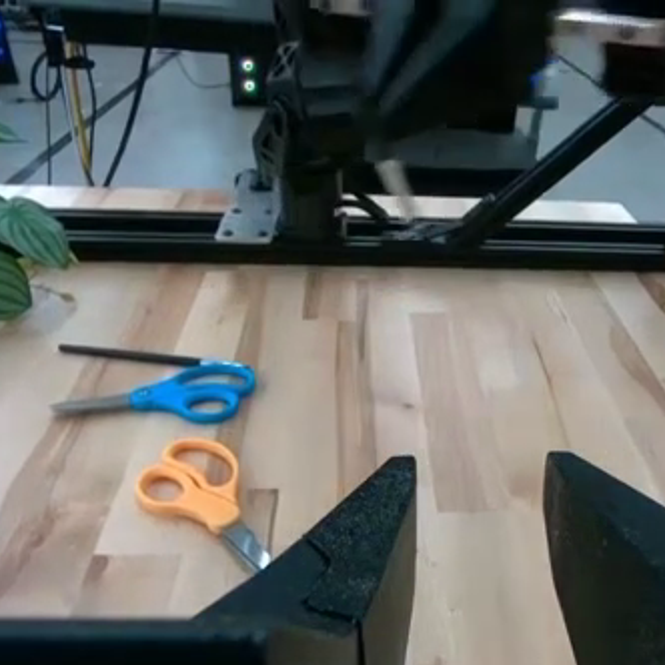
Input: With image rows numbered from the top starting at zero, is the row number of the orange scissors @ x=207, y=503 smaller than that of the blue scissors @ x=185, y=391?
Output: no
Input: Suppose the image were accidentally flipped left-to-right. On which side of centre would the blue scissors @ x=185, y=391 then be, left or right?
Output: right
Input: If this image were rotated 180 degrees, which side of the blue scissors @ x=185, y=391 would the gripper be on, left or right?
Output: left
